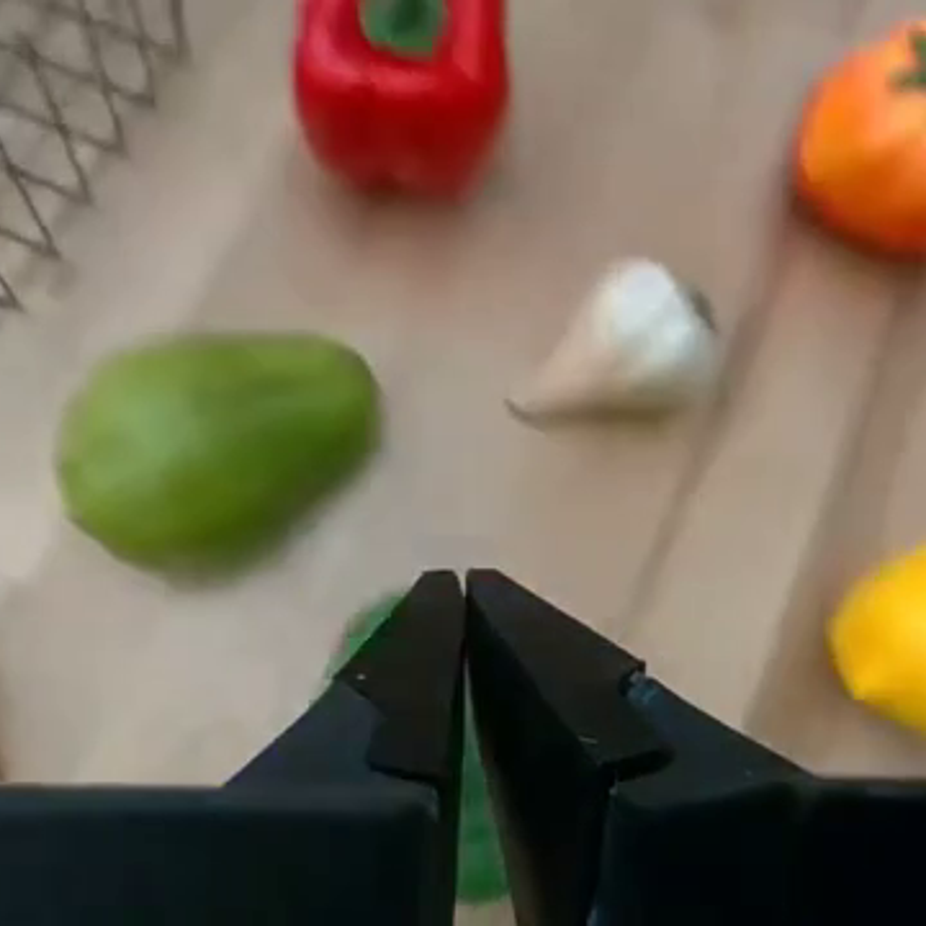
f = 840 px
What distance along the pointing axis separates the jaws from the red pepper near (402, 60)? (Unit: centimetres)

~19.1 centimetres

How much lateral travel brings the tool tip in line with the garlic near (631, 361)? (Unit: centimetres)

7.0 centimetres to the right

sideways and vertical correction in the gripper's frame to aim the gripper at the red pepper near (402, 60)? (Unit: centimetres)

0.3 centimetres to the left / 8.7 centimetres up

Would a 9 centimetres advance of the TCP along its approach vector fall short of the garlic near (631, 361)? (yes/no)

yes

